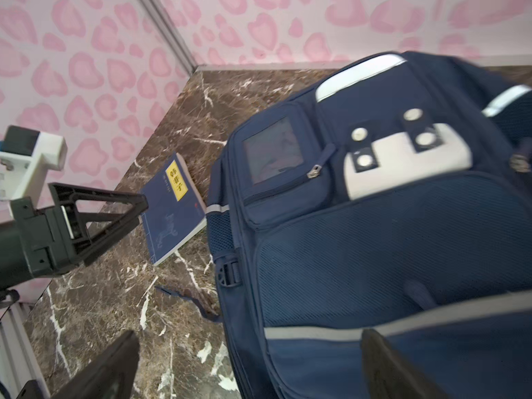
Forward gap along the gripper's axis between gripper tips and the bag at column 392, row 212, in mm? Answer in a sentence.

The forward distance from the fingertips along the gripper's axis to the bag at column 392, row 212 is 127 mm.

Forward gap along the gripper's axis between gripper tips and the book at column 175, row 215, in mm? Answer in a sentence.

The forward distance from the fingertips along the gripper's axis to the book at column 175, row 215 is 304 mm.

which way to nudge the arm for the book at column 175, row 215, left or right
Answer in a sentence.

To grasp the book at column 175, row 215, the jaws have to slide left.

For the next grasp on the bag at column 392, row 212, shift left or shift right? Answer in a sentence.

Relative to my fingers, the bag at column 392, row 212 is on my right.

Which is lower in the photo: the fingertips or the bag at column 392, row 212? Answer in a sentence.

In the photo, the fingertips appear lower than the bag at column 392, row 212.

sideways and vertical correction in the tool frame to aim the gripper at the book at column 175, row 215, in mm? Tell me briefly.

Move 129 mm left and 138 mm down.

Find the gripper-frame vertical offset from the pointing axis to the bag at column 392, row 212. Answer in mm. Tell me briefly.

The gripper should go 27 mm down.

